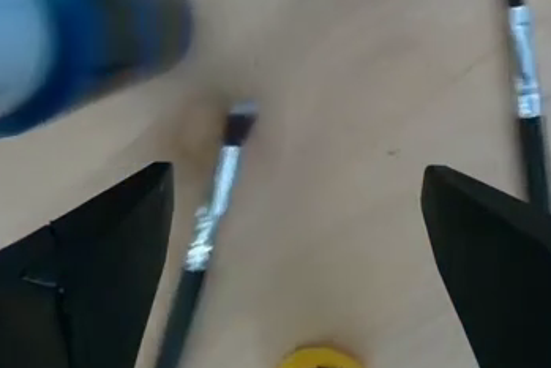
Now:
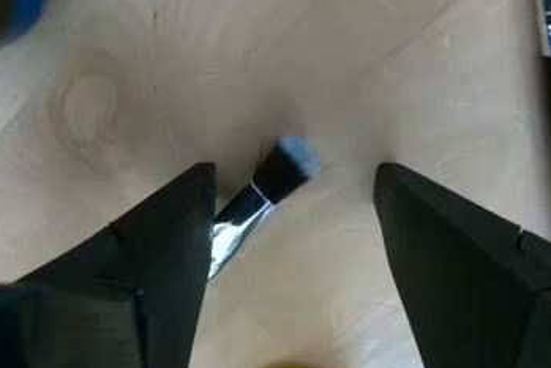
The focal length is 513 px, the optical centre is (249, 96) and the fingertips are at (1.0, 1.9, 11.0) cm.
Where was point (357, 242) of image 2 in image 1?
[387, 241]
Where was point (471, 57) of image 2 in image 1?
[470, 113]
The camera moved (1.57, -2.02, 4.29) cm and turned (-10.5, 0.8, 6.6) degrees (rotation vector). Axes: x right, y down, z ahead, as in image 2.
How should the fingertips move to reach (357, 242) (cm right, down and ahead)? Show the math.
Same point in image 1: (387, 241)
Lens distortion: small
Without the rotation = (387, 241) rotated by (10.5, -0.8, -6.6) degrees = (385, 128)
Disparity in y = 128 - 242 = -114 px
Pixels from centre = 128 - 96 = 32 px
Depth = (focal length * move down - pixels from centre * move ahead) / disparity = (513 * (-2.02) - 32 * 4.29) / (-114) = (-1036.26 - 137.28) / (-114) = -1173.54 / (-114) = 10.3 cm
Right of the camera = (x - centre x) * depth / focal length = (357 - 249) * 10.3 / 513 = 2.2 cm
Down from the camera = (y - centre y) * depth / focal length = (242 - 96) * 10.3 / 513 = 2.9 cm
From the fingertips = (right, down, depth) - fingertips = (2.2, 2.9, 10.3) - (1.0, 1.9, 11.0) = (1.2, 1.0, -0.7) cm
Between the fingers? yes
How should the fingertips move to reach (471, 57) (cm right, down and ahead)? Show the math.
Same point in image 1: (470, 113)
Lens distortion: small
Without the rotation = (470, 113) rotated by (10.5, -0.8, -6.6) degrees = (460, -7)
Disparity in y = -7 - 57 = -64 px
Pixels from centre = -7 - 96 = -103 px
Depth = (focal length * move down - pixels from centre * move ahead) / disparity = (513 * (-2.02) - (-103) * 4.29) / (-64) = (-1036.26 - (-441.87)) / (-64) = -594.39 / (-64) = 9.3 cm
Right of the camera = (x - centre x) * depth / focal length = (471 - 249) * 9.3 / 513 = 4.0 cm
Down from the camera = (y - centre y) * depth / focal length = (57 - 96) * 9.3 / 513 = -0.7 cm
From the fingertips = (right, down, depth) - fingertips = (4.0, -0.7, 9.3) - (1.0, 1.9, 11.0) = (3.0, -2.6, -1.7) cm
Between the fingers? no
